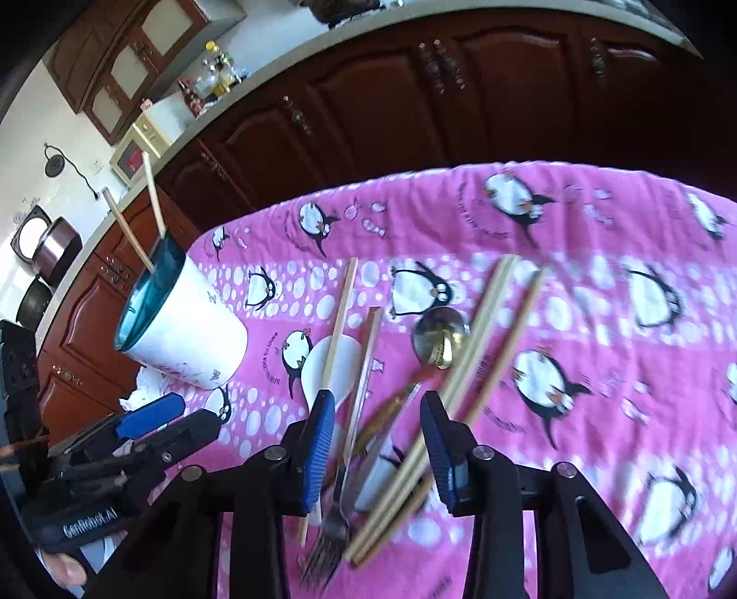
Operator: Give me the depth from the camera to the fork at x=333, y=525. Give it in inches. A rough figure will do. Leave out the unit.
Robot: 6
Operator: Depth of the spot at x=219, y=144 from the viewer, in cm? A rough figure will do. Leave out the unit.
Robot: 72
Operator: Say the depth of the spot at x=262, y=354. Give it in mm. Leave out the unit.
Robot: 261
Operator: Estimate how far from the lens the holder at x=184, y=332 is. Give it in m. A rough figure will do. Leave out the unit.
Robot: 0.21
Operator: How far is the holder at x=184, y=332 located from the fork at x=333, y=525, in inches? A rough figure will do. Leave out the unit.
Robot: 8
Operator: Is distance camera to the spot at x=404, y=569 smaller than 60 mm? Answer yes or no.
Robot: no
